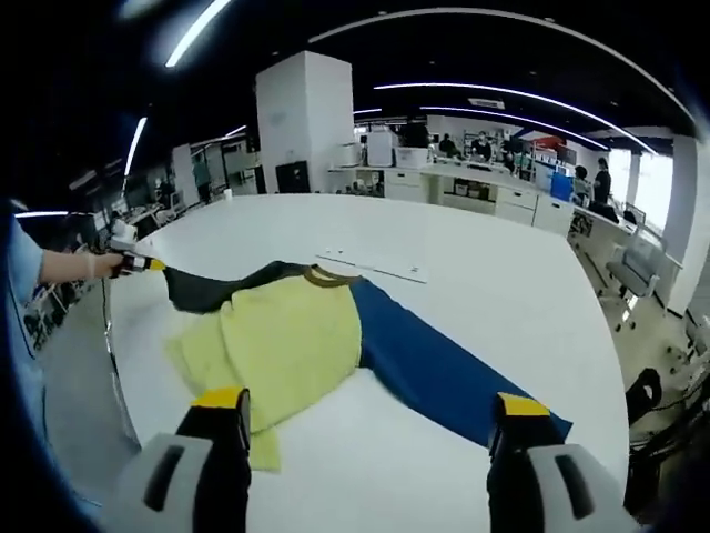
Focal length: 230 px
<question>Of the spot at pixel (222, 283) and the spot at pixel (235, 408), which one is farther from the camera?</question>
<answer>the spot at pixel (222, 283)</answer>
<question>Which is further off, the spot at pixel (528, 124) or the spot at pixel (505, 343)?</question>
<answer>the spot at pixel (528, 124)</answer>
<question>Which one is less deep in the scene, the spot at pixel (241, 259) or the spot at pixel (510, 118)?</question>
<answer>the spot at pixel (241, 259)</answer>
